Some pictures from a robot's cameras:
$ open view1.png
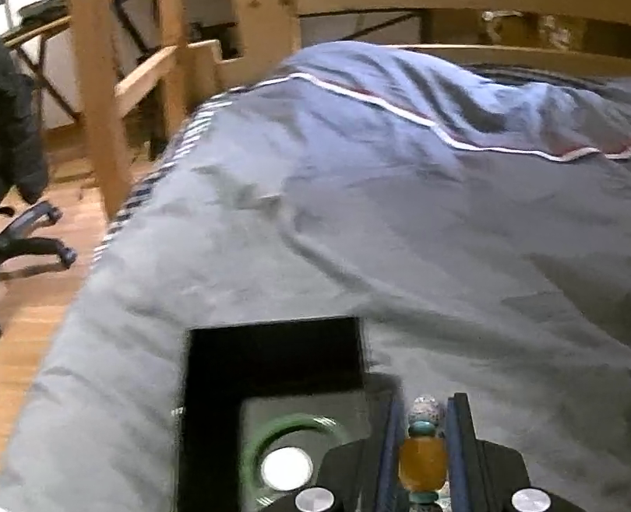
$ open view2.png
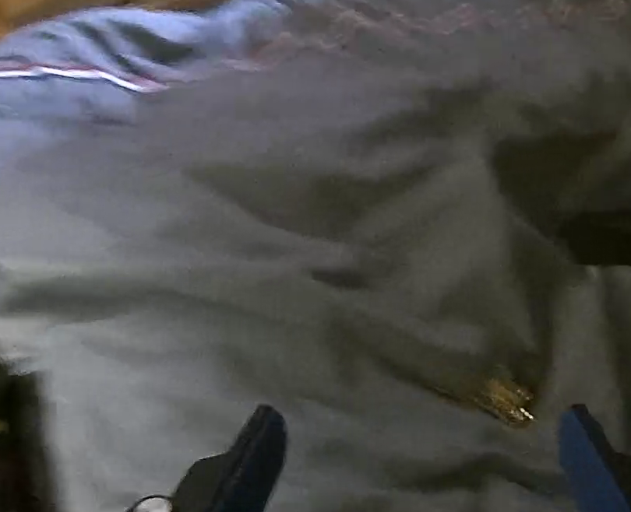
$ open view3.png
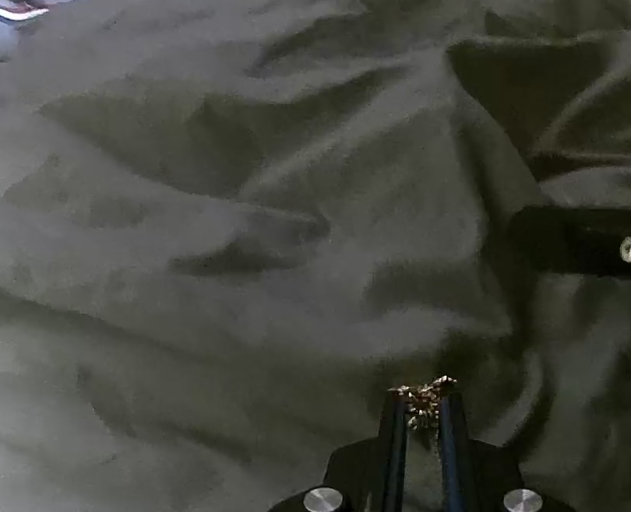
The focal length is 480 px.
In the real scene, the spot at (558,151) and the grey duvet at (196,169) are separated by 0.162m, point to point.
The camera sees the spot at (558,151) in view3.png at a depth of 0.200m.
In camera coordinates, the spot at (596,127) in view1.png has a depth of 0.525m.
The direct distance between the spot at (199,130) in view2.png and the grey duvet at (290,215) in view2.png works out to 0.138m.
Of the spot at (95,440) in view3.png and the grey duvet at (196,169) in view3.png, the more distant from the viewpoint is the grey duvet at (196,169) in view3.png.
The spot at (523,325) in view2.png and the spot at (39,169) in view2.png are 0.376m apart.
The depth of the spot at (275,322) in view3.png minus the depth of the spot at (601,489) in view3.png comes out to 0.044m.
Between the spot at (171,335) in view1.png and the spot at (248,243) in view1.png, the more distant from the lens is the spot at (248,243) in view1.png.
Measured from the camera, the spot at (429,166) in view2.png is 0.299m away.
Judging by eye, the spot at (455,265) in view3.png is 0.160m from the camera.
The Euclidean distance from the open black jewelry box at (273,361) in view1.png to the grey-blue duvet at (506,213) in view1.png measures 0.268m.
